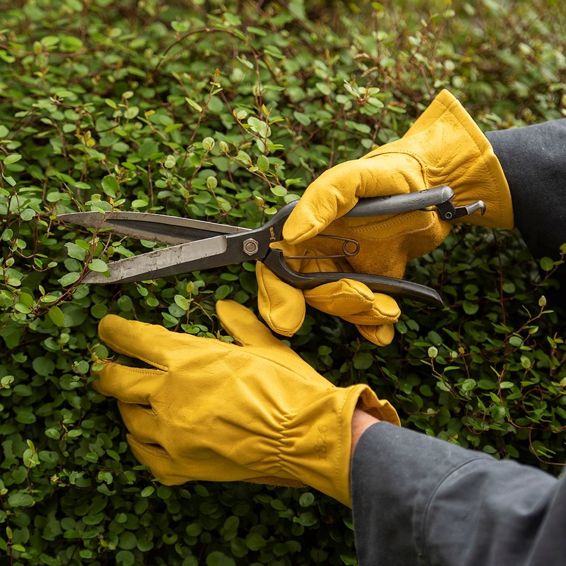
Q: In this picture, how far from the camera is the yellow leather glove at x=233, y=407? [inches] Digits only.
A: 24.3
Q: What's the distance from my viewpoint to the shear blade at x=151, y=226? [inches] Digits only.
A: 26.0
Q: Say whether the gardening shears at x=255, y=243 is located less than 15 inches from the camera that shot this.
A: No.
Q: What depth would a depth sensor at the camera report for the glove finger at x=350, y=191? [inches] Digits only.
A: 24.7
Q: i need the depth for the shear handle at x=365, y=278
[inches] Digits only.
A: 25.6
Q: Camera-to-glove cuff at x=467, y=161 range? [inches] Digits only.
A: 26.5
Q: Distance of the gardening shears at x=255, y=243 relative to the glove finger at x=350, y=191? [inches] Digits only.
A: 3.0
